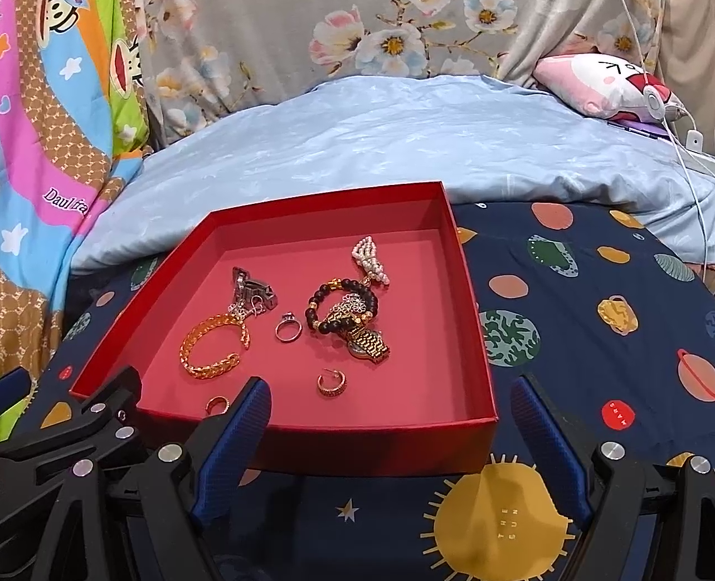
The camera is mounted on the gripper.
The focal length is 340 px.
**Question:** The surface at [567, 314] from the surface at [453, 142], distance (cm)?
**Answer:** 34.8 centimetres

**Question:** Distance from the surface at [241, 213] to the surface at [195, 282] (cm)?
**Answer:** 8.4 centimetres

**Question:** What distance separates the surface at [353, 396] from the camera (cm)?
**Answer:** 19.1 centimetres

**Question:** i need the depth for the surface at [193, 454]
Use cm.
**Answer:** 7.3 centimetres

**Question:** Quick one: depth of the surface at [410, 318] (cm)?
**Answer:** 23.4 centimetres

